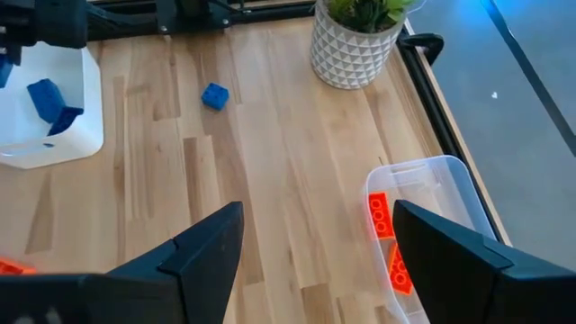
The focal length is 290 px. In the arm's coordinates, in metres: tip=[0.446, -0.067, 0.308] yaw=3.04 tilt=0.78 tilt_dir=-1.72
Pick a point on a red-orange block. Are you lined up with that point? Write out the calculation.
Red-orange block: pixel (16, 266)
Where the gripper would land if it went straight down: (289, 270)
Offset right in the image ≈ -0.340 m
Offset up in the image ≈ -0.001 m
Image right, in the arm's axes = (cos(yaw), sin(yaw)) = (cos(3.04), sin(3.04)) = (-0.995, 0.101)
Image up, in the arm's axes = (-sin(yaw), cos(yaw)) = (-0.101, -0.995)
Move = offset right * image right + offset up * image up = -0.340 * (-0.995, 0.101) + (-0.001) * (-0.101, -0.995) = (0.338, -0.033) m
Target = tip + move = (0.446, -0.067) + (0.338, -0.033) = (0.784, -0.100) m
Distance to move = sqrt(0.338^2 + (-0.033)^2) = 0.340 m
Lined up (within 0.02 m)? 0.340 >= 0.02, so no
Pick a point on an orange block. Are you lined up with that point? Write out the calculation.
Orange block: pixel (376, 197)
Where the gripper would land if it went straight down: (289, 270)
Offset right in the image ≈ 0.126 m
Offset up in the image ≈ 0.099 m
Image right, in the arm's axes = (cos(yaw), sin(yaw)) = (cos(3.04), sin(3.04)) = (-0.995, 0.101)
Image up, in the arm's axes = (-sin(yaw), cos(yaw)) = (-0.101, -0.995)
Move = offset right * image right + offset up * image up = 0.126 * (-0.995, 0.101) + 0.099 * (-0.101, -0.995) = (-0.135, -0.086) m
Target = tip + move = (0.446, -0.067) + (-0.135, -0.086) = (0.311, -0.153) m
Distance to move = sqrt((-0.135)^2 + (-0.086)^2) = 0.160 m
Lined up (within 0.02 m)? 0.160 >= 0.02, so no
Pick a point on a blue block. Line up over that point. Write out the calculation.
Blue block: pixel (214, 95)
Where the gripper would land if it went straight down: (289, 270)
Offset right in the image ≈ -0.125 m
Offset up in the image ≈ 0.264 m
Image right, in the arm's axes = (cos(yaw), sin(yaw)) = (cos(3.04), sin(3.04)) = (-0.995, 0.101)
Image up, in the arm's axes = (-sin(yaw), cos(yaw)) = (-0.101, -0.995)
Move = offset right * image right + offset up * image up = -0.125 * (-0.995, 0.101) + 0.264 * (-0.101, -0.995) = (0.098, -0.275) m
Target = tip + move = (0.446, -0.067) + (0.098, -0.275) = (0.544, -0.342) m
Distance to move = sqrt(0.098^2 + (-0.275)^2) = 0.292 m
Lined up before moving (within 0.02 m)? 0.292 >= 0.02, so no
